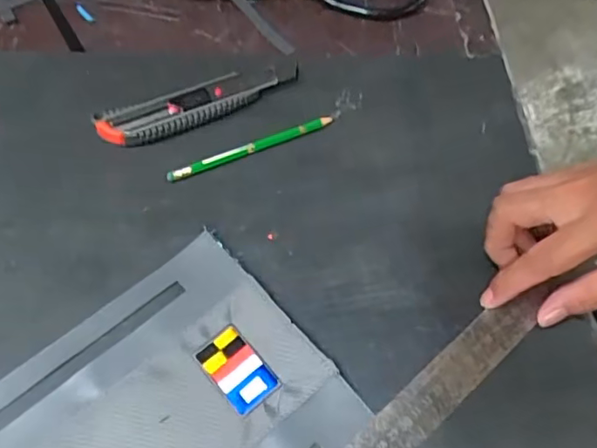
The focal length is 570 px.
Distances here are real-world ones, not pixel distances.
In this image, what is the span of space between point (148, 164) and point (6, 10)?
231mm

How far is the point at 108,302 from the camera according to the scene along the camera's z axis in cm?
36.5

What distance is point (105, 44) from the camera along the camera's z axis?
1.657 ft

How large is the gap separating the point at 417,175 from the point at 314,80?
11.8 cm

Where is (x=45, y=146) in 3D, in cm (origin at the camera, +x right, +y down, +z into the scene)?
(-19.6, -6.0, 42.6)

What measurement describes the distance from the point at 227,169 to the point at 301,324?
0.446ft

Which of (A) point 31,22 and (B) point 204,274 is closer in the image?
(B) point 204,274

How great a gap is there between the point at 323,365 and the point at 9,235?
0.784ft

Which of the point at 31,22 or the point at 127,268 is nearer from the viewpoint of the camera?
the point at 127,268

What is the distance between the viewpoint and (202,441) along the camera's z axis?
0.32 metres

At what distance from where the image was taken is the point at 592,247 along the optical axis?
34.7cm

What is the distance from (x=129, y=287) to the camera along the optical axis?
0.37 m

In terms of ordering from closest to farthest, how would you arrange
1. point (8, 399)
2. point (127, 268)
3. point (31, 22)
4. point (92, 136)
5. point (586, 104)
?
1. point (8, 399)
2. point (127, 268)
3. point (92, 136)
4. point (31, 22)
5. point (586, 104)

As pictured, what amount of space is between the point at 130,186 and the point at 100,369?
0.14 meters

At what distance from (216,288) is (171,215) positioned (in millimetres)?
71

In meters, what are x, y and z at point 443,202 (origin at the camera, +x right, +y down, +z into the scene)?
(0.106, -0.016, 0.430)

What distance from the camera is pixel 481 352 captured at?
1.210 feet

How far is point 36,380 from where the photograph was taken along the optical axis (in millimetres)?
334

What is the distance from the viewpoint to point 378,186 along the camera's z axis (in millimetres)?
439

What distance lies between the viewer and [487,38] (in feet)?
1.74

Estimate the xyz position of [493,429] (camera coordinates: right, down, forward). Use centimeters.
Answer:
(11.5, 12.2, 34.8)

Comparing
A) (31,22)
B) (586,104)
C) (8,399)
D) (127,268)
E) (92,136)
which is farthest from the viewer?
(586,104)

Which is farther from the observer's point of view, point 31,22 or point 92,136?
point 31,22
